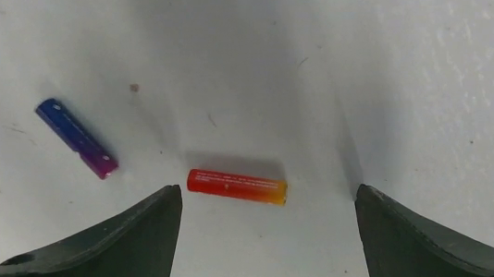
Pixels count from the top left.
Query: The red battery at (x=208, y=182): still ahead of the fingertips after they advance 0.023 meters in the direction they face? Yes or no?
Result: No
Query: I need the distance between the fingertips and the dark blue battery at (x=52, y=111). Reply in plain English.
Result: 0.104 meters, roughly.
Query: From the jaws, how far left or right is the red battery at (x=208, y=182)? Reply in plain English.
Result: It's 0.026 meters to the left.
